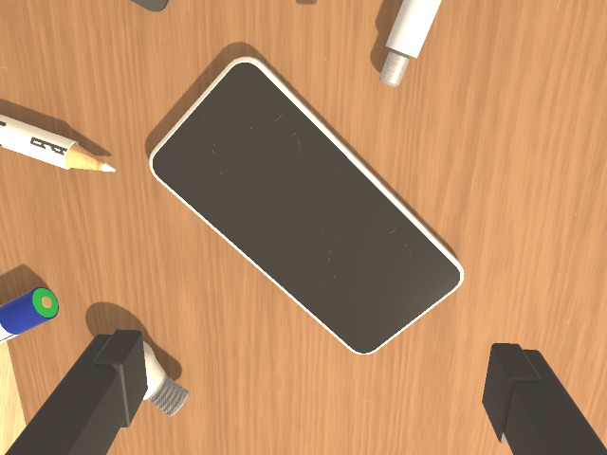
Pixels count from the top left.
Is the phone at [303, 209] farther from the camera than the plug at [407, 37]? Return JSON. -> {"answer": true}
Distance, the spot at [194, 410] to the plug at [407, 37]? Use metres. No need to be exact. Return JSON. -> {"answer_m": 0.23}
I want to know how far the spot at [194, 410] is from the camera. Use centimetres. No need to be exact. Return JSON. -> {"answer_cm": 30}
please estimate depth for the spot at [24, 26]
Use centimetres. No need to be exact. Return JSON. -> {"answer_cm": 23}
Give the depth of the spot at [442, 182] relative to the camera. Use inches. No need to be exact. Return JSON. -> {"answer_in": 9}
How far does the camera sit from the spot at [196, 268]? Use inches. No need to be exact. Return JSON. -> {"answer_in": 10}
